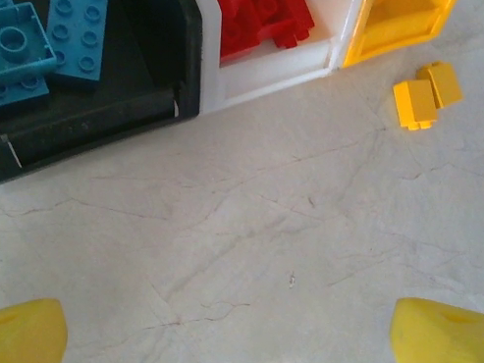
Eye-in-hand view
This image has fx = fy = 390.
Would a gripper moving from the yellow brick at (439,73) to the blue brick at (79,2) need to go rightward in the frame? No
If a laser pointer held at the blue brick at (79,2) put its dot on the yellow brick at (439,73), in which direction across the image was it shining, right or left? Right
